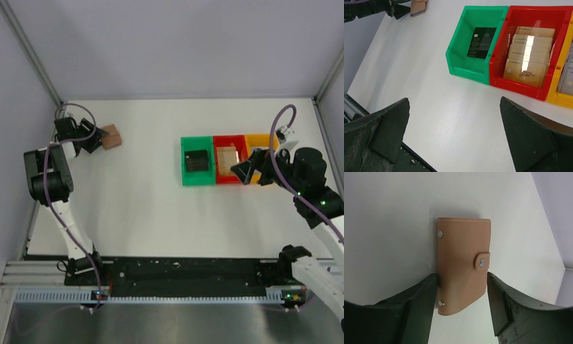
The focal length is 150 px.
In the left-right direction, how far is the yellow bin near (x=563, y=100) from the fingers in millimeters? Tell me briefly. About 197 mm to the right.
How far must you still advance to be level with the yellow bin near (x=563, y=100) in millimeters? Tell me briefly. Approximately 68 mm.
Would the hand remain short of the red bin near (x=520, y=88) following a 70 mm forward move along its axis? yes
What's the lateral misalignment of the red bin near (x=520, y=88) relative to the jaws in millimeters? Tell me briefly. 134 mm to the right, approximately.
